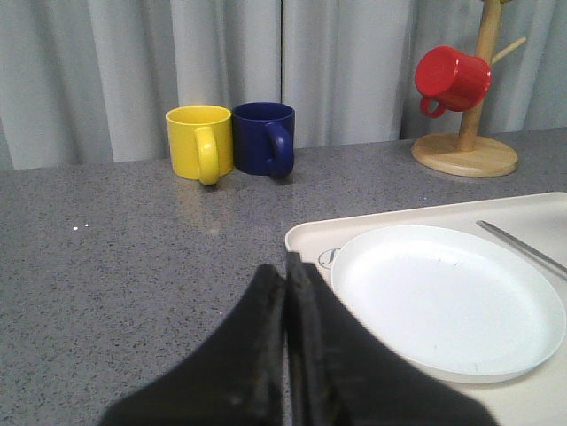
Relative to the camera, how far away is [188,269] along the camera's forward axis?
0.420 meters

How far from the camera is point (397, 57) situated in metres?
0.653

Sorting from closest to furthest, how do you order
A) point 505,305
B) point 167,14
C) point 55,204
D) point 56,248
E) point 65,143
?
point 505,305, point 56,248, point 55,204, point 167,14, point 65,143

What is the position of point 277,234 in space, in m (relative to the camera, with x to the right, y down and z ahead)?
(-0.007, 0.045, 0.474)

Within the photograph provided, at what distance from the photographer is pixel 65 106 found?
2.050 feet

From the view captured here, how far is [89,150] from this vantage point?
0.668m

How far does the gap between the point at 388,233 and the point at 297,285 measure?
0.361 metres

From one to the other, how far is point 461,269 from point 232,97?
1.361ft

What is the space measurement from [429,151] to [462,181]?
0.276ft

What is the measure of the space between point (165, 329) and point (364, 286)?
0.176 metres

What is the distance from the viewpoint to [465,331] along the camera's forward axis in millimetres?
347

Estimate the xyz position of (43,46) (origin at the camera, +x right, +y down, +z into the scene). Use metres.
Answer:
(-0.317, -0.193, 0.577)

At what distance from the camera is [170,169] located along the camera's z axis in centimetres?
62.4

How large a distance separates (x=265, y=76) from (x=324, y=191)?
0.651 feet

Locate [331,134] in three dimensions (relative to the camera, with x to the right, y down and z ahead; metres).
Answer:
(0.078, -0.097, 0.713)

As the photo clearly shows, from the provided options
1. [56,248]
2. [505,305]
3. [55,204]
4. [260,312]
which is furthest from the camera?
[55,204]

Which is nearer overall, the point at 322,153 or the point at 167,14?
the point at 167,14

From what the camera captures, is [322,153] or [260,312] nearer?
[260,312]

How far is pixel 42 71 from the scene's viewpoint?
58.4cm

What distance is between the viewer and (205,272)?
16.33 inches

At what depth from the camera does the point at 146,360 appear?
1.063ft

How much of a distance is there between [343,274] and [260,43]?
1.196 ft
